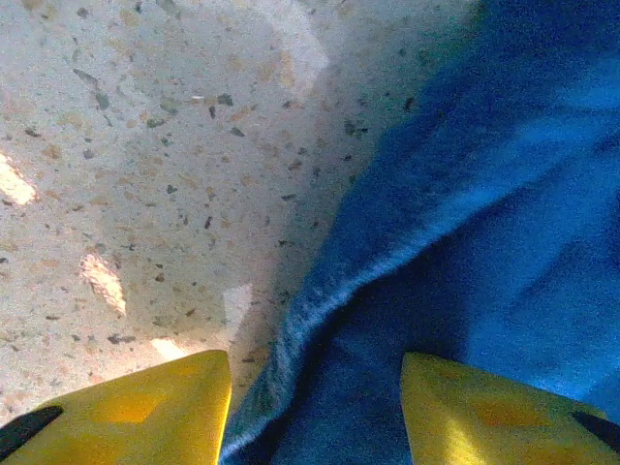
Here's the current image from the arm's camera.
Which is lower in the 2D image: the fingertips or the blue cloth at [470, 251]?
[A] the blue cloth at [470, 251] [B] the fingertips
B
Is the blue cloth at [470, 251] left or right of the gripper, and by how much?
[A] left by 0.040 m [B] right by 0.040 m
B
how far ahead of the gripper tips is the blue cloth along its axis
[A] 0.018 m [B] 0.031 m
A
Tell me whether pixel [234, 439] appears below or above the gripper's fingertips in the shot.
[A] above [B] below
B
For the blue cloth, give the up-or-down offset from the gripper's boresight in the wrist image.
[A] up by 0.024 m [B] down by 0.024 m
A
